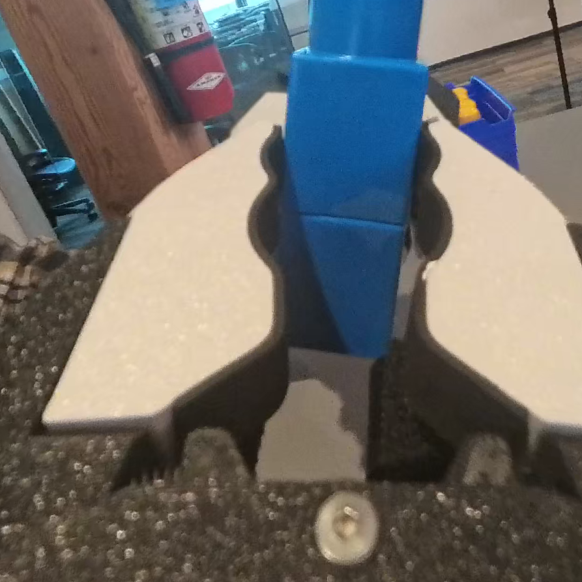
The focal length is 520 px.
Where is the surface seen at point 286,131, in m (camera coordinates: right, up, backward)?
(-0.001, 0.036, -0.114)

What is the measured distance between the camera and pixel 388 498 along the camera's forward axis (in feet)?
0.188

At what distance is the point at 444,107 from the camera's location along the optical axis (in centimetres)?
21.0

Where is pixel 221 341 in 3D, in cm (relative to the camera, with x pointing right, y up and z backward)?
(-0.9, -0.6, -7.6)

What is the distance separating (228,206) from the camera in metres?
0.096

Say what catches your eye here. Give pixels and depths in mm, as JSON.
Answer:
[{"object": "blue block", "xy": [354, 134], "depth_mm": 111}, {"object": "blue bin", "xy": [487, 128], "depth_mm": 508}]

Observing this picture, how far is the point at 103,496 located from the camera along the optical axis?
0.210ft

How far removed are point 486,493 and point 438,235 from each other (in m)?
0.048

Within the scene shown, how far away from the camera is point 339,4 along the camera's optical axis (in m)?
0.099

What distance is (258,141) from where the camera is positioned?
0.367 ft

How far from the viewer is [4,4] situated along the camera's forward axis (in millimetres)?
799

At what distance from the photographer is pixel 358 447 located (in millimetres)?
369
